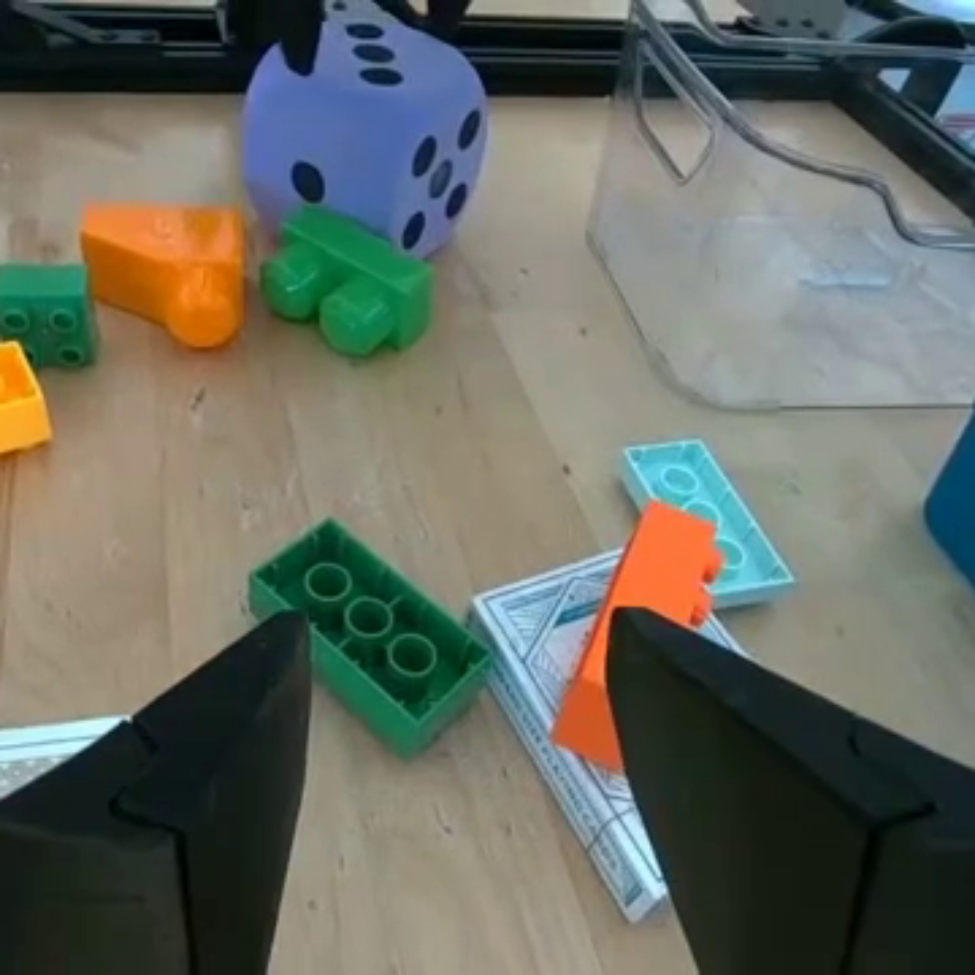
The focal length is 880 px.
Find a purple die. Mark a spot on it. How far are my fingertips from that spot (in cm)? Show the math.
Where the fingertips would meet: at (458, 641), depth: about 10.9 cm
Purple die: at (364, 134), depth: about 33.6 cm
Ahead = object depth - fingertip depth = 33.6 - 10.9 = 22.7 cm
Right of the fingertips: about -1.4 cm
Down from the fingertips: about -15.6 cm
Distance = sqrt(ahead^2 + right^2 + down^2) = sqrt(22.7^2 + (-1.4)^2 + (-15.6)^2) = 27.6 cm
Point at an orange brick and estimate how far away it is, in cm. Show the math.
Position in the image: (161, 253)
Opposite edges: (159, 319), (163, 205)
Size in the image = sqrt((163 - 159)^2 + (319 - 205)^2) = 114 px
Real size: about 4.6 cm
Depth = focal length * real size / size in the image = 880 * 4.6 / 114 = 35.5 cm
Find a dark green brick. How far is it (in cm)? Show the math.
Position in the image: (39, 299)
Opposite edges: (44, 266), (44, 366)
Size in the image = 366 - 266 = 100 px
Real size: about 3.6 cm
Depth = focal length * real size / size in the image = 880 * 3.6 / 100 = 31.7 cm
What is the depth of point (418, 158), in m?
0.343
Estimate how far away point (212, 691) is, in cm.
8.0
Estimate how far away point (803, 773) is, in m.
0.065
